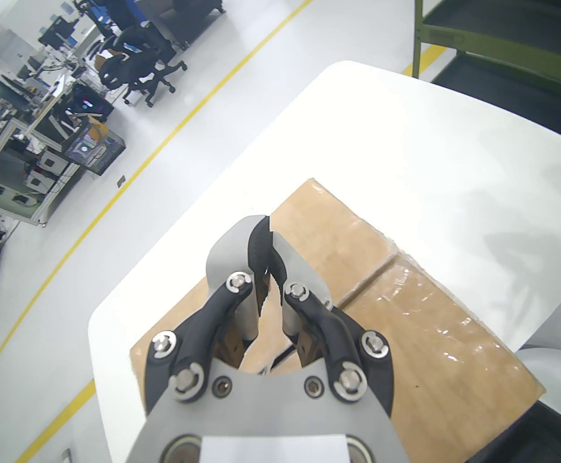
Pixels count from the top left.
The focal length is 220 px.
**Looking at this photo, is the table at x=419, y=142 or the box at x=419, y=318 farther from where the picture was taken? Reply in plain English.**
Between the box at x=419, y=318 and the table at x=419, y=142, the one that lies farther from the camera is the table.

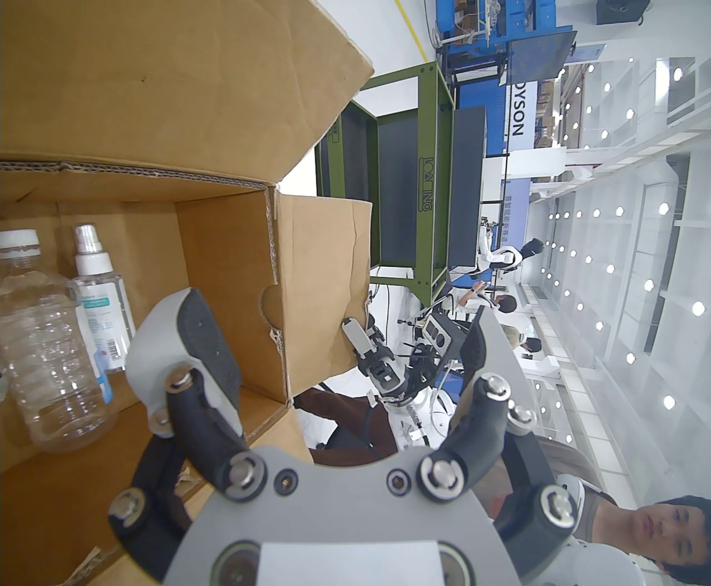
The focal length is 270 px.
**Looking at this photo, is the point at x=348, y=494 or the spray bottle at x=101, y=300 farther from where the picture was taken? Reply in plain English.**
Between the spray bottle at x=101, y=300 and the point at x=348, y=494, the one that lies farther from the camera is the spray bottle at x=101, y=300.

